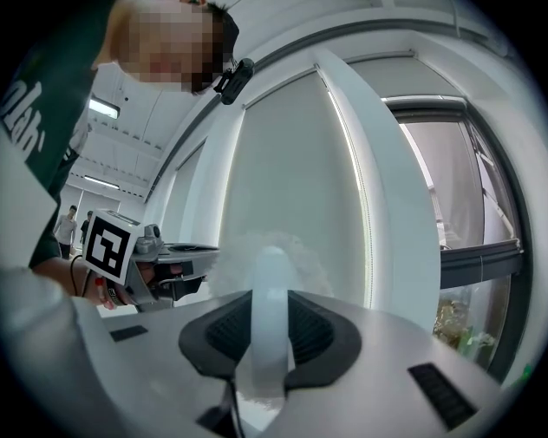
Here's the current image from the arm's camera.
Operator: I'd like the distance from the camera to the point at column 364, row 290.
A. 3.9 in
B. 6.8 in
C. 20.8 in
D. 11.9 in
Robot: D. 11.9 in
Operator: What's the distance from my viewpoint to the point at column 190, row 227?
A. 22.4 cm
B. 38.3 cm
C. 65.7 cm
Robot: C. 65.7 cm
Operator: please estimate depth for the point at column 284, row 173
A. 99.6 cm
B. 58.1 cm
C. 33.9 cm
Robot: B. 58.1 cm
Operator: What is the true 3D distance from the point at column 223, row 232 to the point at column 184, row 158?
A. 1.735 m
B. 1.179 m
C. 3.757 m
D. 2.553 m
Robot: A. 1.735 m
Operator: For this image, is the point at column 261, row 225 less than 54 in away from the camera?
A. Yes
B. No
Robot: A. Yes
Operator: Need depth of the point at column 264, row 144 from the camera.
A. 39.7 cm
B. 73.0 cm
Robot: B. 73.0 cm
